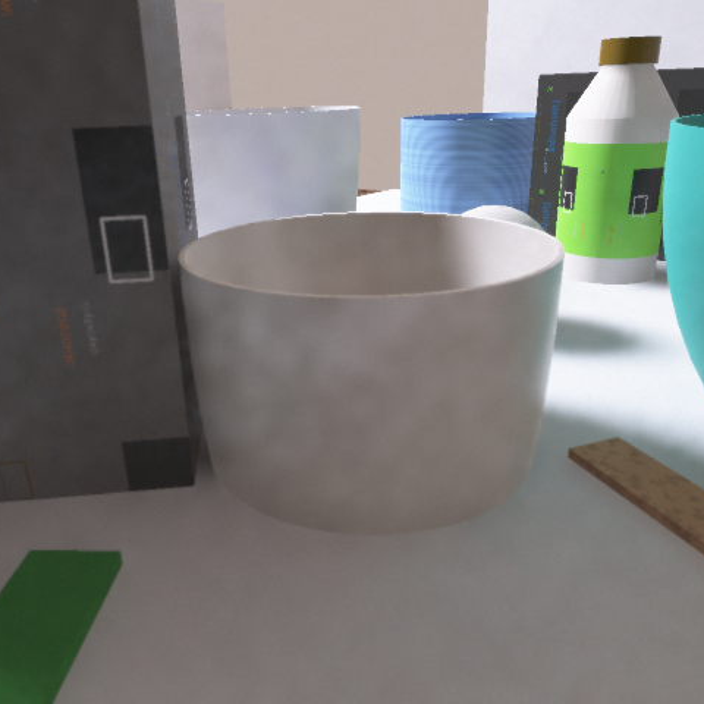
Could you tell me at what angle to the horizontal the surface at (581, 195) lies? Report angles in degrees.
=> 90
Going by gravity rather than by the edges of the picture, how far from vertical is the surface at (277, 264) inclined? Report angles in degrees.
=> 1
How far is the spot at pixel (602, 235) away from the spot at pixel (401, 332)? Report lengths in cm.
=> 27
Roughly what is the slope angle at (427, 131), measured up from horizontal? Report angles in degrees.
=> 90
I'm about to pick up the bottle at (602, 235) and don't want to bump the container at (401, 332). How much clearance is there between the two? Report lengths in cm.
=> 17
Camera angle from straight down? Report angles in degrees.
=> 69
